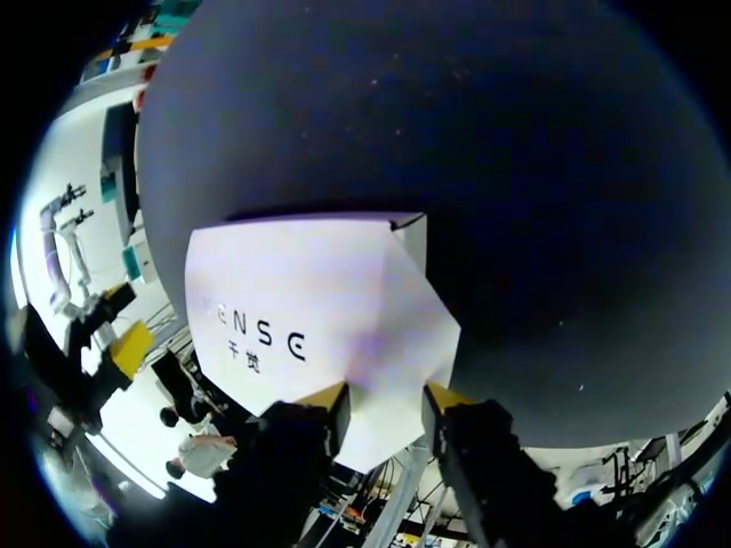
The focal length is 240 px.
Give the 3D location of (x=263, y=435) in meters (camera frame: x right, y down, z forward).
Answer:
(-0.041, 0.050, 0.065)

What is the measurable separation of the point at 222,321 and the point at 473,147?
0.697 feet

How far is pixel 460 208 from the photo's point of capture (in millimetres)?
109

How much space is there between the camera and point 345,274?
0.107 meters

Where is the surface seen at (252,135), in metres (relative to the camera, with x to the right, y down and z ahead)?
(-0.101, -0.123, 0.137)

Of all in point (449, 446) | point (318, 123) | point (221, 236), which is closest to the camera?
point (449, 446)

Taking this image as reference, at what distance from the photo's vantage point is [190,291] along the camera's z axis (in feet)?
0.620

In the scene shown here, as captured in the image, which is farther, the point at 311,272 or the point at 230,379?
the point at 230,379

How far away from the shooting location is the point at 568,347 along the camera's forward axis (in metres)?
0.112

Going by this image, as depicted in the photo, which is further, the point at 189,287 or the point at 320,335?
the point at 189,287

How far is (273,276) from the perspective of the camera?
4.94 inches

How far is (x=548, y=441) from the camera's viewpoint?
150 mm

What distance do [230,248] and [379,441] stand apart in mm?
165

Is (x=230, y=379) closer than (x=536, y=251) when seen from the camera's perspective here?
No

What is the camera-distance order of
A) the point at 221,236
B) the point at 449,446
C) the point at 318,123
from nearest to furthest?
the point at 449,446
the point at 318,123
the point at 221,236

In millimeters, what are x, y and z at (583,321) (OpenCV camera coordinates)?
(116, 17, 102)

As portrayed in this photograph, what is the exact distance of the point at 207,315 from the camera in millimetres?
179

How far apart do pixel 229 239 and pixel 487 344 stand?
0.611 feet

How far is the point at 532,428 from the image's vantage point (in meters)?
0.152

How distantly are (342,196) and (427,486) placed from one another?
2.413 m

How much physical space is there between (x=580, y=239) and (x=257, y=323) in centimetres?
19.6

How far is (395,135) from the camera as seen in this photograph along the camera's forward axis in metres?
0.104

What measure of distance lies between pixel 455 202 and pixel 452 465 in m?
0.112
